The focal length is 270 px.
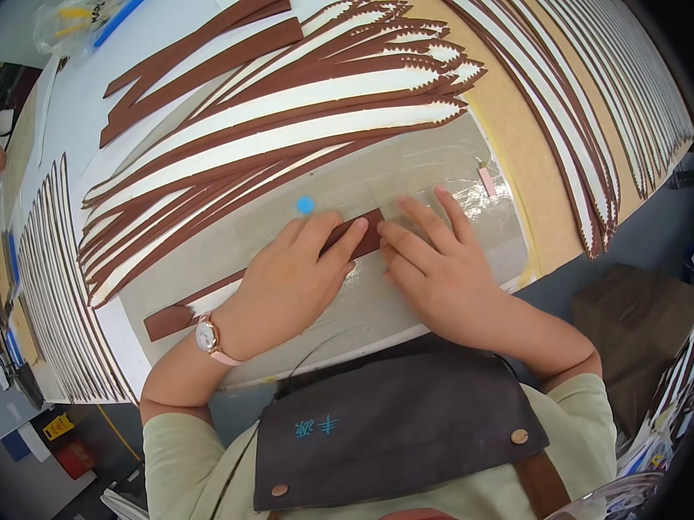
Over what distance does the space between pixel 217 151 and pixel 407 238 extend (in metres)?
0.191

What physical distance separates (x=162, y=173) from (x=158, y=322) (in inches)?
8.31

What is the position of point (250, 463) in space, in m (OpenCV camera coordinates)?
(-0.075, 0.171, 0.165)

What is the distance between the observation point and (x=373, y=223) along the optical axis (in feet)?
0.837

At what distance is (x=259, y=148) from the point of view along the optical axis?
223mm

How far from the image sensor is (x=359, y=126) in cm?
22.7

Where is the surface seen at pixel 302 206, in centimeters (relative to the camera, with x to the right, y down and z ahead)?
(-4.3, -5.3, 25.7)

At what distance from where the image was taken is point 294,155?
0.247 meters

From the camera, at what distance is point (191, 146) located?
21.6 centimetres

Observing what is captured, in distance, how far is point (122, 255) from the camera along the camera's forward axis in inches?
10.39

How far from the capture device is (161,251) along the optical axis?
28.0 cm

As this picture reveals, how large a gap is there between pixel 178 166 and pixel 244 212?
8.8cm

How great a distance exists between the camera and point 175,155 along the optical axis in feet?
0.719

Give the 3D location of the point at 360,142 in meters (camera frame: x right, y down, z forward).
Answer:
(0.015, -0.115, 0.244)

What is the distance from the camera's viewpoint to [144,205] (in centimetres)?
23.5

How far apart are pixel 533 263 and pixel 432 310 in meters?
0.156
